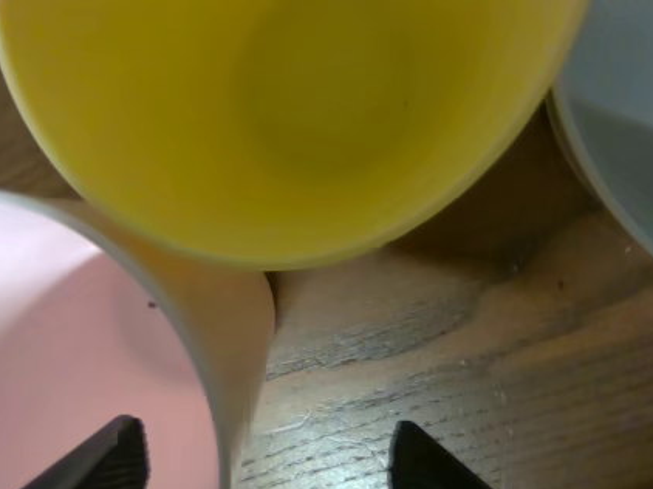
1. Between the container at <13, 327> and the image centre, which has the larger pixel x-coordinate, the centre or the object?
the centre
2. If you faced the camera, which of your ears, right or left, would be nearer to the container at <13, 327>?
right
